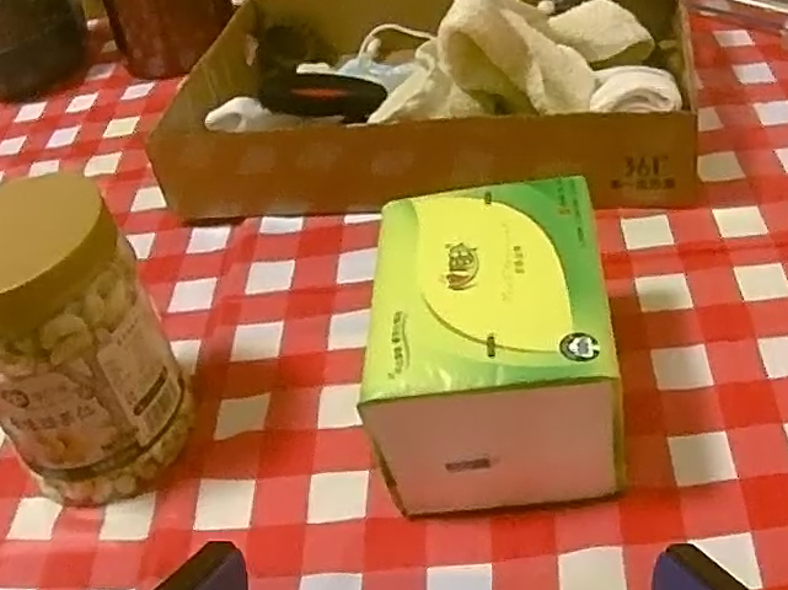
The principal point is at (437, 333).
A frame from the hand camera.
Q1. Tell me the coordinates of the jar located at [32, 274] in the camera's frame of reference, where the axes are x forward, y right, z up, in mm.
A1. (354, -173, 27)

